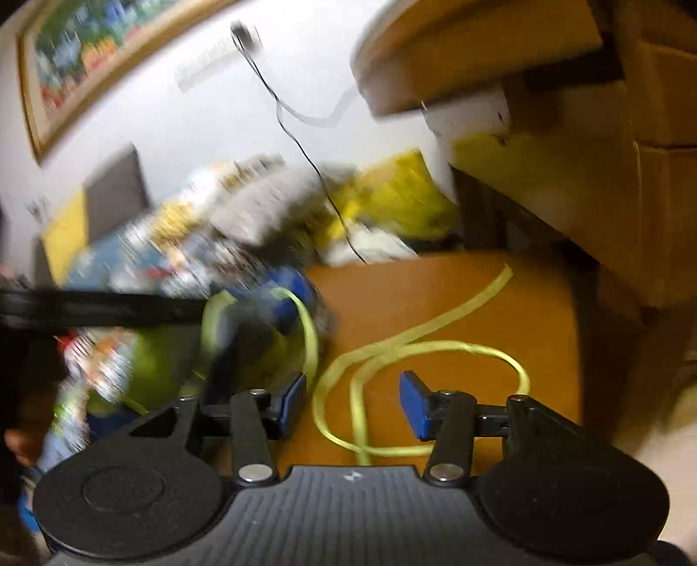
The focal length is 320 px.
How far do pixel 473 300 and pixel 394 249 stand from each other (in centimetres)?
51.4

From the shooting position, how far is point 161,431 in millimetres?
73

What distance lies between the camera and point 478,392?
0.694 ft

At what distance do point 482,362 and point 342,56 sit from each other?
40.98 inches

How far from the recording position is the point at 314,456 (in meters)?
0.208

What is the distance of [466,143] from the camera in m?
0.444

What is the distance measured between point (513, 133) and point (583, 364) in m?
0.204

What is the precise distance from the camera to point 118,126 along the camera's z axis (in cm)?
93.5

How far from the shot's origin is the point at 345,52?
2.710 ft

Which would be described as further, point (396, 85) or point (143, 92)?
point (143, 92)

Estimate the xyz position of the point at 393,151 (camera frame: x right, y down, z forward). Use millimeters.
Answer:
(131, -485, 970)

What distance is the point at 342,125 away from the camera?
3.103ft

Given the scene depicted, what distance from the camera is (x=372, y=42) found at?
0.248 metres

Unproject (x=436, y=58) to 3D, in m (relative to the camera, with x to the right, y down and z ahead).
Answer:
(0.064, -0.185, 0.191)

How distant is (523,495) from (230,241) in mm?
666

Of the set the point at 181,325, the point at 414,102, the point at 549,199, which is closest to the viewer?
the point at 181,325

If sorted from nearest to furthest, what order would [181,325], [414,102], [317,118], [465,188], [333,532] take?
[333,532], [181,325], [414,102], [465,188], [317,118]

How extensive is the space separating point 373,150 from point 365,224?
12.47 inches

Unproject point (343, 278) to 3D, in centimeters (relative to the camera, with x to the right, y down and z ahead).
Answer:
(-1.2, -3.3, 46.8)

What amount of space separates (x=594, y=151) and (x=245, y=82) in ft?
3.640

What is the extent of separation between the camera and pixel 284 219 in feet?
2.146

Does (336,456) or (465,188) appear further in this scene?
(465,188)

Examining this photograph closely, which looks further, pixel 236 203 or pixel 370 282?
pixel 236 203
